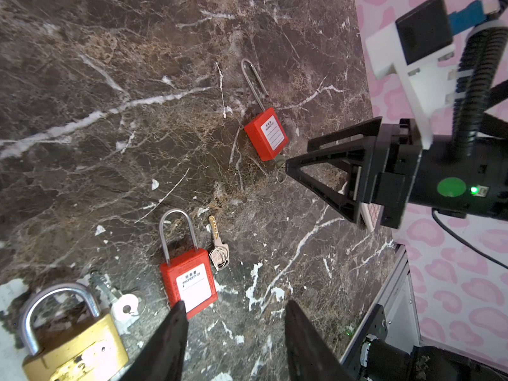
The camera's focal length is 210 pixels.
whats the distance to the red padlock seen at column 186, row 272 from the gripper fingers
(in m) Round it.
0.09 metres
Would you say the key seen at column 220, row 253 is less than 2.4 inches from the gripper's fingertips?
no
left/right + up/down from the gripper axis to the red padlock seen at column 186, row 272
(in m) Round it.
0.04 metres to the left, 0.05 metres down
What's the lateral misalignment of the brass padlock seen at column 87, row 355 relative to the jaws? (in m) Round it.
0.10 metres to the left
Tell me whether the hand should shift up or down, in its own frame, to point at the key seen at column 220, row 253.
down
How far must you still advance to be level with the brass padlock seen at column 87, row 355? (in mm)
20 millimetres
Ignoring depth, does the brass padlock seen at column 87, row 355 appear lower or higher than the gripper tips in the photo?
lower
